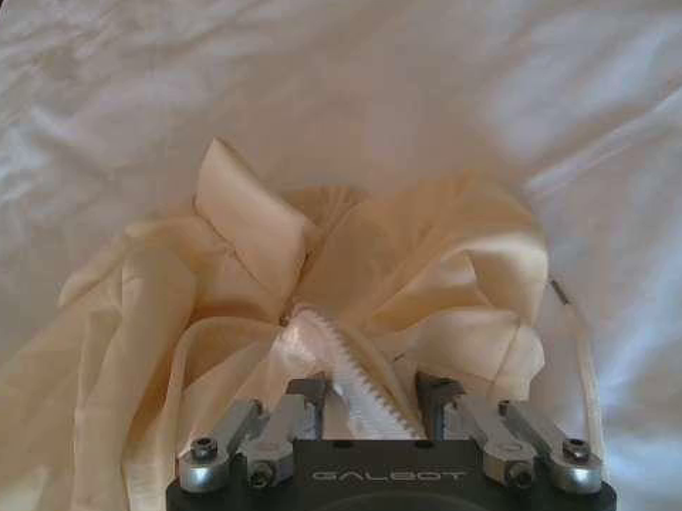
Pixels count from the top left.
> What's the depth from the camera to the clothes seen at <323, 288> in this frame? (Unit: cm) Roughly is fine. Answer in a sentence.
In camera coordinates, the clothes seen at <323, 288> has a depth of 31 cm.
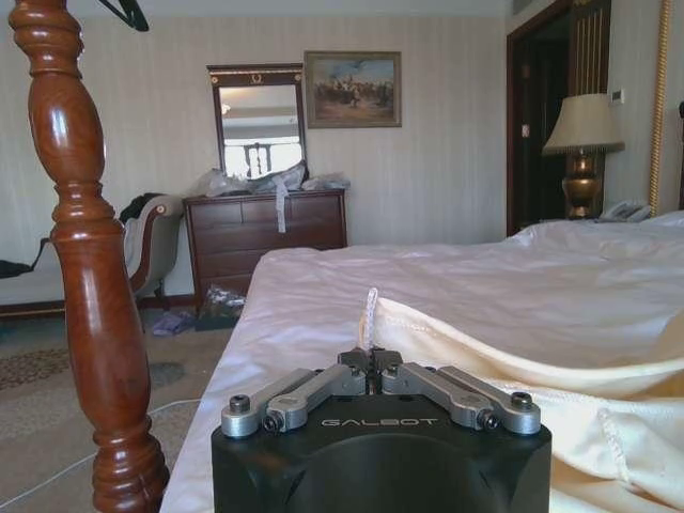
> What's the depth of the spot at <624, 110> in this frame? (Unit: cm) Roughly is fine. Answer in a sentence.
In camera coordinates, the spot at <624, 110> has a depth of 247 cm.
